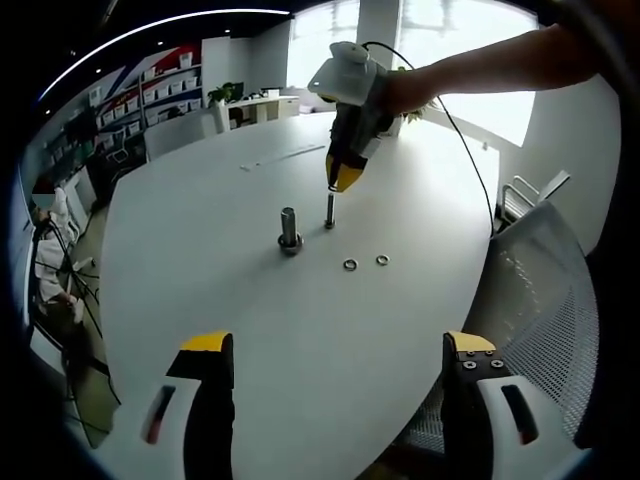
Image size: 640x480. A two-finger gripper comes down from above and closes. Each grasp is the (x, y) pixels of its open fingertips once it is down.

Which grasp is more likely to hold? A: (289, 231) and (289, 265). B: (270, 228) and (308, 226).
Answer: B

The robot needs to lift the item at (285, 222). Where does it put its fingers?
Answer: [[277, 230], [300, 228]]

